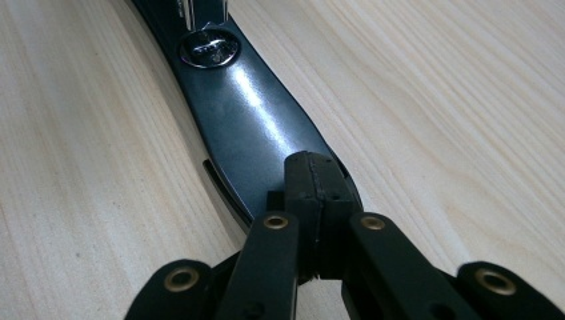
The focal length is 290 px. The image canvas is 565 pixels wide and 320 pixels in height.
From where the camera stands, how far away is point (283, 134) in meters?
0.116

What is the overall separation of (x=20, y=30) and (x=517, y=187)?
26.0cm

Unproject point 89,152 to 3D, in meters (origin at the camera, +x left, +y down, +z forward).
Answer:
(0.081, -0.003, 0.122)

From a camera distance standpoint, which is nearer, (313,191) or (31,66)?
(313,191)

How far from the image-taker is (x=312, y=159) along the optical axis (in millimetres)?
98

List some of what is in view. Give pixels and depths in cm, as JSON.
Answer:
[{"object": "metal snap", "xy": [208, 46], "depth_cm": 13.5}, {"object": "flat glossy black strap", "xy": [259, 127], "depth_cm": 12.4}]

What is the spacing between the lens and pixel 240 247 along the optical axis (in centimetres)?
11.8

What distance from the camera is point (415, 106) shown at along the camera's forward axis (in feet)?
0.519

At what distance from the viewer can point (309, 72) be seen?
156mm

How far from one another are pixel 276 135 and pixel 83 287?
0.298 ft

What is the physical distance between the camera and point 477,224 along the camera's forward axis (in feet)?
0.447

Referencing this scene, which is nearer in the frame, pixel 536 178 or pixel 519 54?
pixel 536 178

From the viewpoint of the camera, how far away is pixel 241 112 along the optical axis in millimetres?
125

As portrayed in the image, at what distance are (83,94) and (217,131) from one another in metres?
0.068

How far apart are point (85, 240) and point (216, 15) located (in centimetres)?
10.4

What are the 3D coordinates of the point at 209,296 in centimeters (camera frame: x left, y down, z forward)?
(1.4, 2.6, 5.6)

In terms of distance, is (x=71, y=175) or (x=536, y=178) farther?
(x=536, y=178)

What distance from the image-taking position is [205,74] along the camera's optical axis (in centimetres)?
13.1
